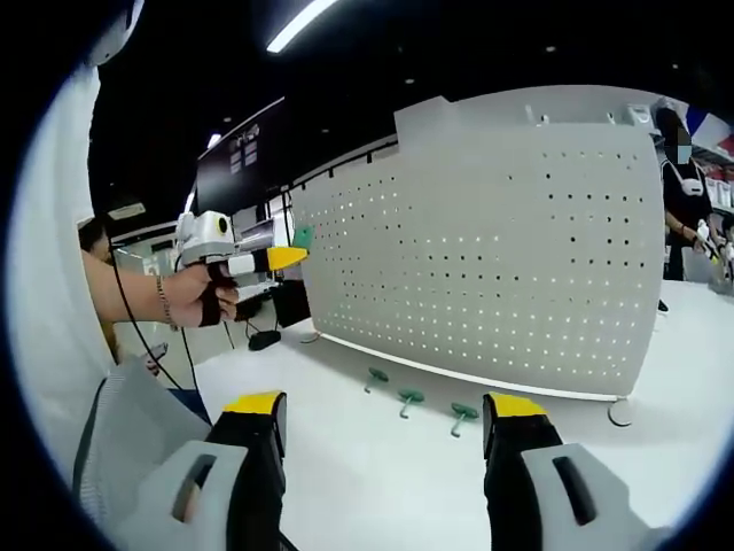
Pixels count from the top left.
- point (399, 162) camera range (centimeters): 34.7
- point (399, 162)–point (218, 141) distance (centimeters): 91.6
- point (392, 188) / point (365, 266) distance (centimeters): 15.5
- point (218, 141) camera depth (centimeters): 73.4
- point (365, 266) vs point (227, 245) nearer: point (227, 245)
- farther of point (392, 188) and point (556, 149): point (392, 188)
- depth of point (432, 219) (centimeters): 34.1
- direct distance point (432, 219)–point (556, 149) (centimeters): 20.6
